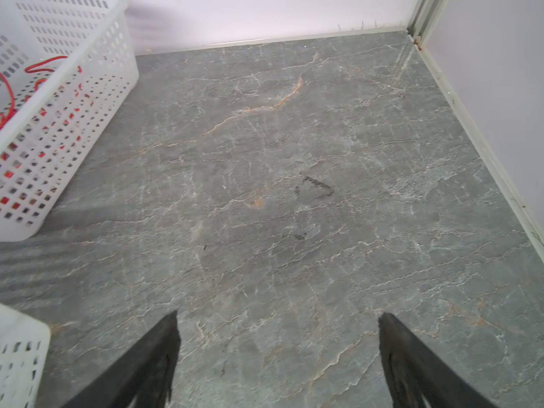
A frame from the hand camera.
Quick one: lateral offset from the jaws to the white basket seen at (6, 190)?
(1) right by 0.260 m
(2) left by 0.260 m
(2) left by 0.260 m
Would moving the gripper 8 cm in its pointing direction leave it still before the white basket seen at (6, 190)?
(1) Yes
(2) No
(1) Yes
